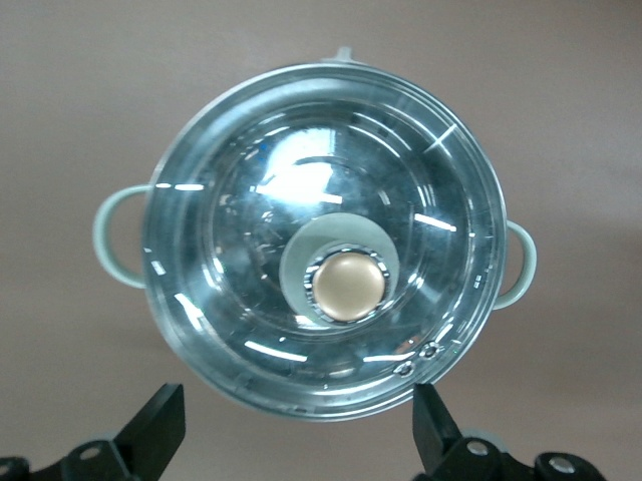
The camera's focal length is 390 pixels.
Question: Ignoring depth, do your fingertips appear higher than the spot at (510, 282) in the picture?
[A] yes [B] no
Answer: [B]

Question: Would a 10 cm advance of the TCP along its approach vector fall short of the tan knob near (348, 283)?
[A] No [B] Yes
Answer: [A]

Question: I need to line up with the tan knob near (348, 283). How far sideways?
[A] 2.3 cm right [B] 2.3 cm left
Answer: [A]

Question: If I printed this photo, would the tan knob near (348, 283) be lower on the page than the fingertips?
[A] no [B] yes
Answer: [A]

